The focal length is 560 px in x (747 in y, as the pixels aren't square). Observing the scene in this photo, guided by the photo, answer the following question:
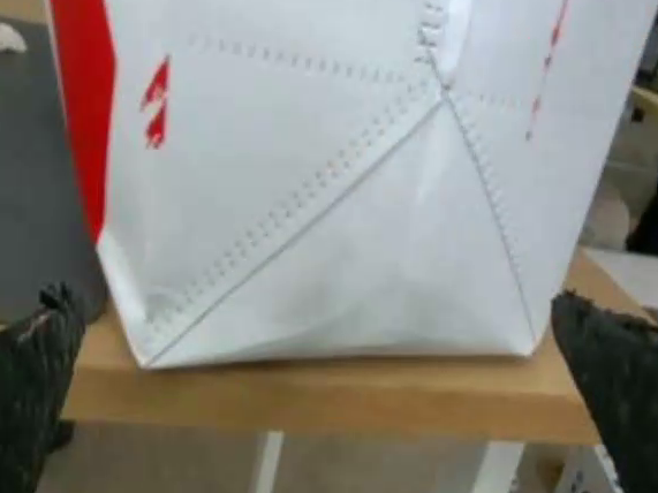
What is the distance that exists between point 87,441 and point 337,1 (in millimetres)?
1163

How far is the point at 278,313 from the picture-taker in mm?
223

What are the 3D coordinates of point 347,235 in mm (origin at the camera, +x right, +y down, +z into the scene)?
(7, -3, 221)

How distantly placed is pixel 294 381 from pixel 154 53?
11.3 centimetres

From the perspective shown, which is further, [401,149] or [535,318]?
[535,318]

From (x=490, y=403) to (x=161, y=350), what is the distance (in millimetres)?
153

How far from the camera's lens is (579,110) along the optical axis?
0.813 feet

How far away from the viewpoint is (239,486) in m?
1.201

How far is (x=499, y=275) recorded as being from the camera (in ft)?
0.834

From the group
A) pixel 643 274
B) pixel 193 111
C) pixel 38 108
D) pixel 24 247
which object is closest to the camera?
pixel 193 111

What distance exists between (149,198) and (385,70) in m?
0.092

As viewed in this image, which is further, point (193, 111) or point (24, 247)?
point (24, 247)

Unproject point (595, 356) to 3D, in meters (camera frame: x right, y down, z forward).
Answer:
(0.052, 0.016, 0.114)

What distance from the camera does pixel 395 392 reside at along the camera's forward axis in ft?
0.826

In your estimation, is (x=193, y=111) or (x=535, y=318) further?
(x=535, y=318)

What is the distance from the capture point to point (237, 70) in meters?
0.196

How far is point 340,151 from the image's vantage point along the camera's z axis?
0.212 metres

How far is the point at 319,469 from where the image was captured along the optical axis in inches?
51.76

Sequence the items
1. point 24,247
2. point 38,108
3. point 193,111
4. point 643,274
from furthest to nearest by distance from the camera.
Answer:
point 643,274
point 38,108
point 24,247
point 193,111

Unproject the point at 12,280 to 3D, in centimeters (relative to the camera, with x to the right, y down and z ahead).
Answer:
(-14.4, 1.1, 24.1)

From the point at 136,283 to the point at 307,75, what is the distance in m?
0.087

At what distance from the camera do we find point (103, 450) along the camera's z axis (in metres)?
1.158

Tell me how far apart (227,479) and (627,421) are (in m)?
1.194
